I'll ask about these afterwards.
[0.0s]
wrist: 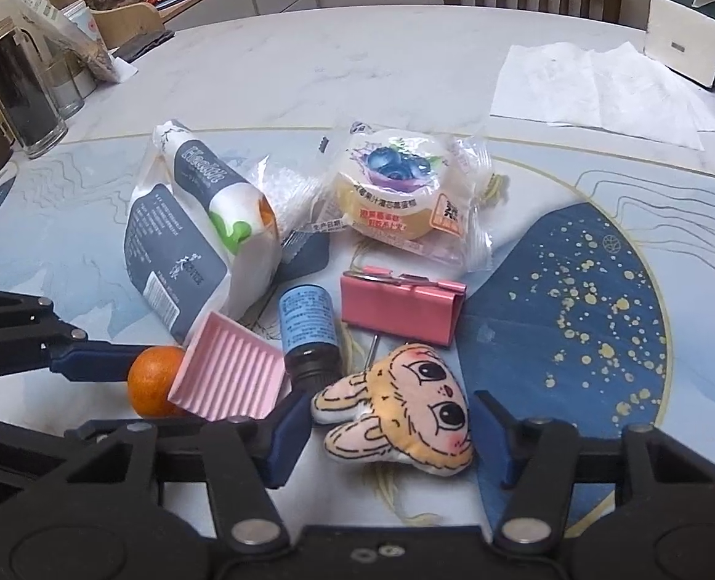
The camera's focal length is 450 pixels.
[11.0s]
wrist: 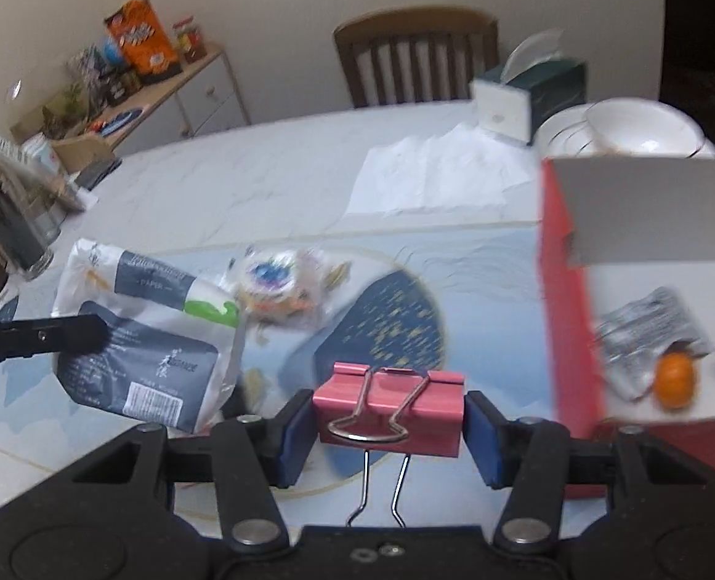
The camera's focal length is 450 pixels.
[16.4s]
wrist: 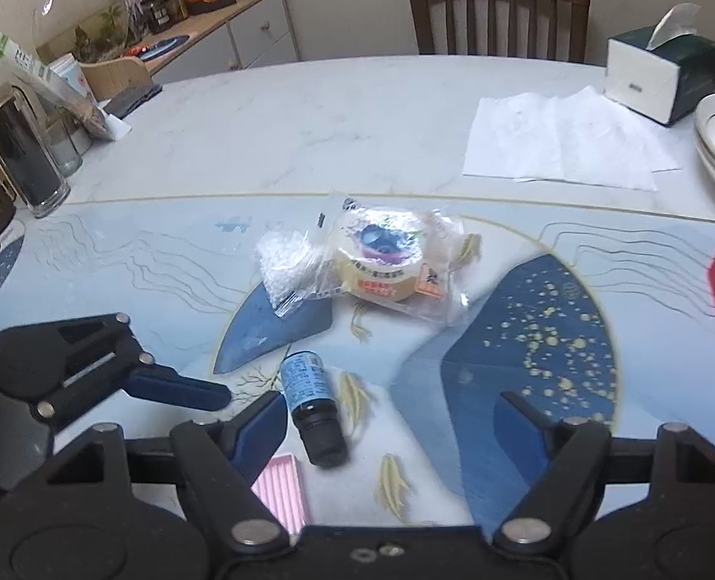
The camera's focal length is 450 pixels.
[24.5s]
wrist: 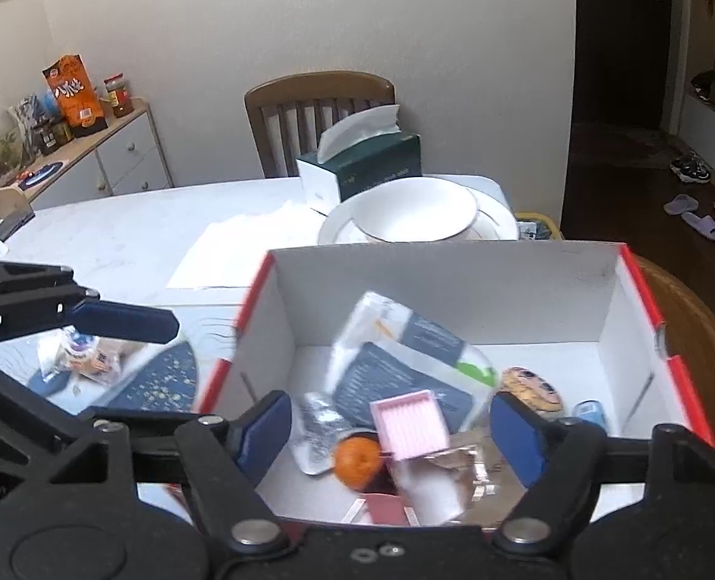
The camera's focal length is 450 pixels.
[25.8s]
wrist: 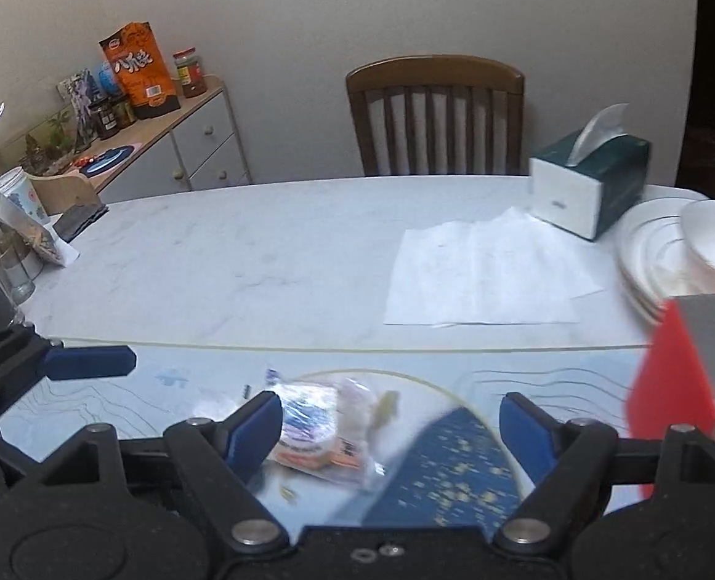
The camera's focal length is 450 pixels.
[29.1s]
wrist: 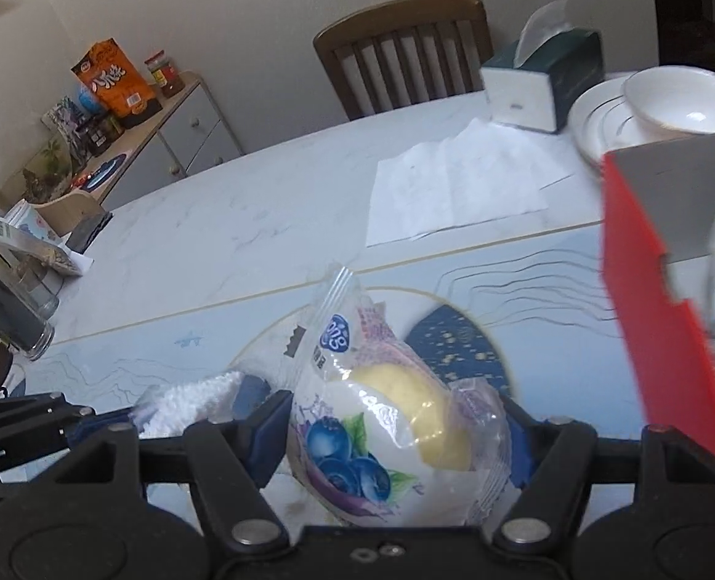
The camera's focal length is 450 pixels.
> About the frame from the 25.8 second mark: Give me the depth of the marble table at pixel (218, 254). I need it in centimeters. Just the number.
52.5
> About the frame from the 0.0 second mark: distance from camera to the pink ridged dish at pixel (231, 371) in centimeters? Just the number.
17.2
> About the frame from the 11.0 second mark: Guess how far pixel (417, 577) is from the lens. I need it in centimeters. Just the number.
4.7
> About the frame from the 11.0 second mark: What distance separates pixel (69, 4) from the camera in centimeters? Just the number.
93.9
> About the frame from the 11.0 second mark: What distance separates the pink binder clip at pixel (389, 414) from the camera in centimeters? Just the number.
13.1
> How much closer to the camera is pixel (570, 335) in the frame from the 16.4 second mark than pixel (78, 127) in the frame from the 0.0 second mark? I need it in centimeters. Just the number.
21.4
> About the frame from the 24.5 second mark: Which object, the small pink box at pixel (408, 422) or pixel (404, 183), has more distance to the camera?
pixel (404, 183)
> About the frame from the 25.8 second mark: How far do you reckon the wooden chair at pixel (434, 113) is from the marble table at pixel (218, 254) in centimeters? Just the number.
81.3
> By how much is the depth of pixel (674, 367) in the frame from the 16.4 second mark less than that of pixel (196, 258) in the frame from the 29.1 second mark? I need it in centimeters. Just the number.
30.6
